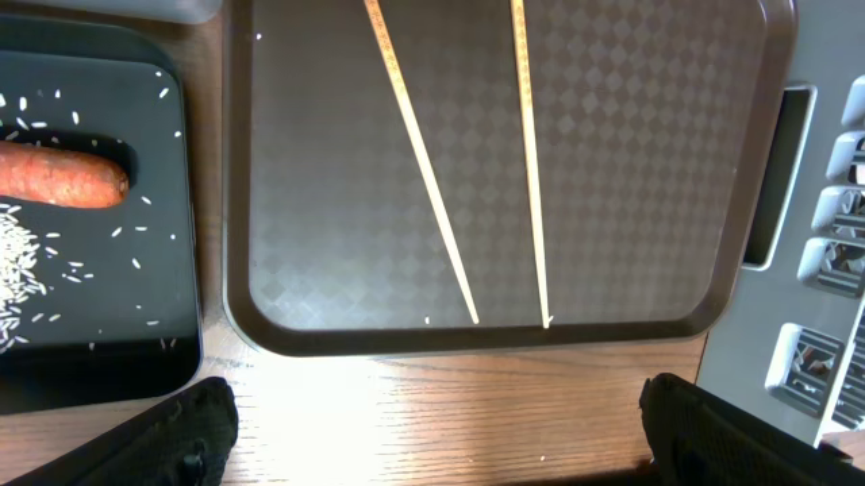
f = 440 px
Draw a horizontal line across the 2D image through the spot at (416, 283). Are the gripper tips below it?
yes
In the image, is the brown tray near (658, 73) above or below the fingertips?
above
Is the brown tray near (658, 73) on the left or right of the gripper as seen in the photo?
right
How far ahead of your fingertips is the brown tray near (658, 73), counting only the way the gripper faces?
roughly 280 millimetres
